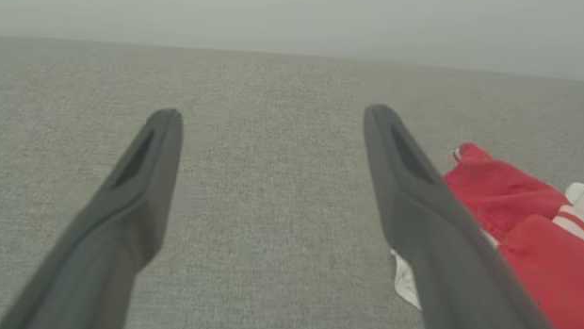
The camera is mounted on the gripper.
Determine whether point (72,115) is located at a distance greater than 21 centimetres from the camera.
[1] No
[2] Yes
2
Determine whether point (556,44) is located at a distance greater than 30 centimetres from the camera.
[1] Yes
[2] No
1
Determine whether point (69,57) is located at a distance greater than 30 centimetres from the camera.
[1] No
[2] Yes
2
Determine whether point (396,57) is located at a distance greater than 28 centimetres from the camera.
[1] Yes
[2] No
1
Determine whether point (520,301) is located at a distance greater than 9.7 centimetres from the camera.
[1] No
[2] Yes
1
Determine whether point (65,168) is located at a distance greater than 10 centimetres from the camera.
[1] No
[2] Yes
2
